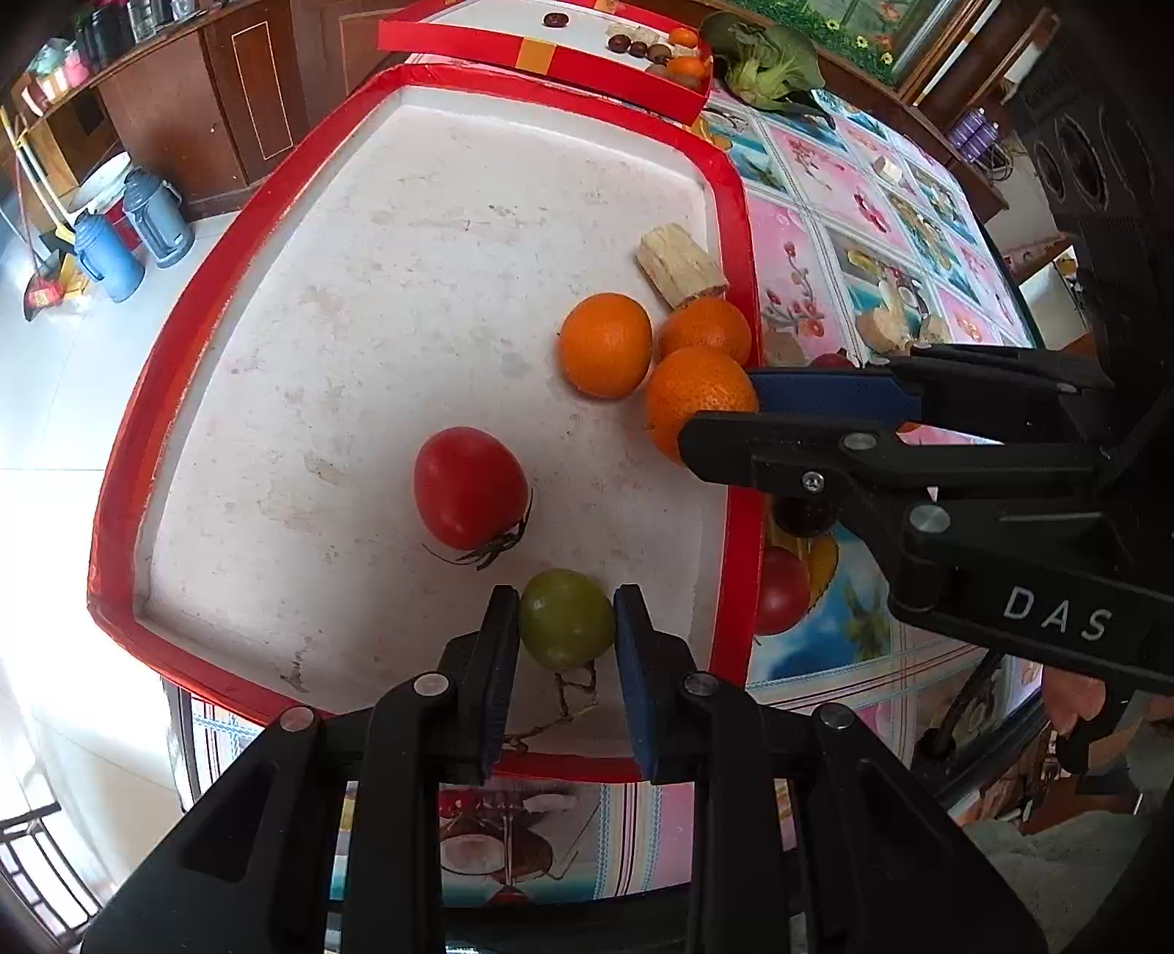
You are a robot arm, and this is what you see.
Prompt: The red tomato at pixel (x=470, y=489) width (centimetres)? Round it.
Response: Roughly 3 cm

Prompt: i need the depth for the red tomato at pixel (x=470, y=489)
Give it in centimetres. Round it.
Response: Roughly 11 cm

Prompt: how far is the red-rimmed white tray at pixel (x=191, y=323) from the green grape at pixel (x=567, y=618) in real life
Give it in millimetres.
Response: Roughly 157 mm

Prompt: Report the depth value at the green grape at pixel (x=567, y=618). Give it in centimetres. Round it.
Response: Roughly 11 cm

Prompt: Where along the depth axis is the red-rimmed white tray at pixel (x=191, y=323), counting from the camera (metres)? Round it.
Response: Roughly 0.11 m

